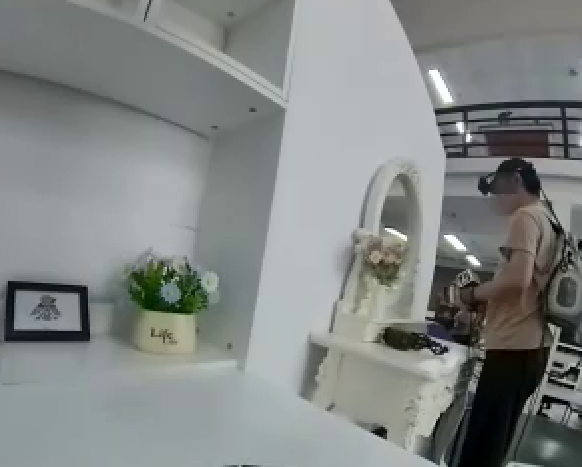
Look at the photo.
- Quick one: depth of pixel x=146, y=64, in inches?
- about 17.8 inches
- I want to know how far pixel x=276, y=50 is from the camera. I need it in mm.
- about 607 millimetres
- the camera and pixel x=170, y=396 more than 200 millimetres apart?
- yes
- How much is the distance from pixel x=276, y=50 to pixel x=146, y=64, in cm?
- about 26.6 centimetres
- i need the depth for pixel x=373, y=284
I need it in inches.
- about 45.6 inches
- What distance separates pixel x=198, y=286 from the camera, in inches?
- about 19.4 inches
